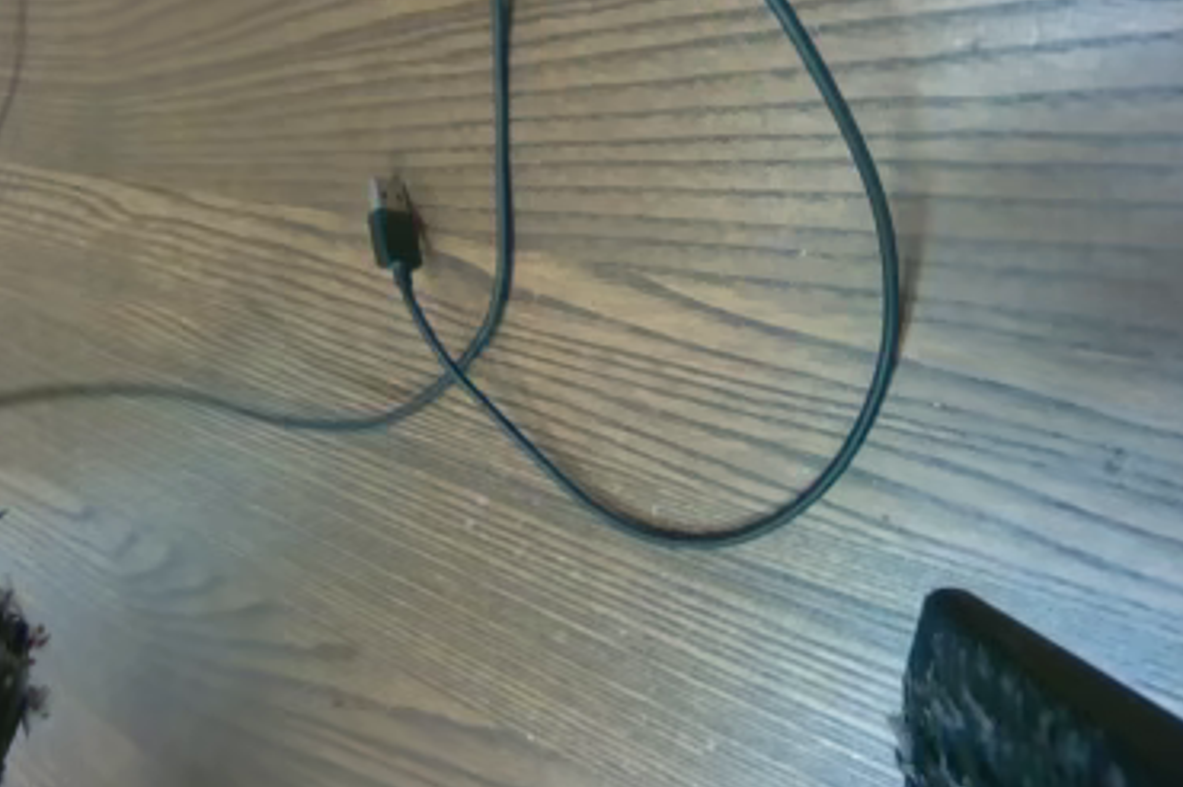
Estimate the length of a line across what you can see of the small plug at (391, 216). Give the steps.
Physical size ≈ 2.8 cm
Opposite edges: (387, 185), (399, 267)
Size in pixels = √((399 - 387)² + (267 - 185)²) = 83 px
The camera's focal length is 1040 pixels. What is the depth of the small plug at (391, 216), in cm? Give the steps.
Distance from the camera = focal length × physical size / size in pixels = 1040 × 2.8 / 83 = 35.1 cm
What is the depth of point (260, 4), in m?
0.368
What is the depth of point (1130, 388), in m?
0.215
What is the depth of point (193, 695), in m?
0.469
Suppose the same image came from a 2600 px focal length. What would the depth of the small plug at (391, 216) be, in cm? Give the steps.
Distance from the camera = focal length × physical size / size in pixels = 2600 × 2.8 / 83 = 87.7 cm
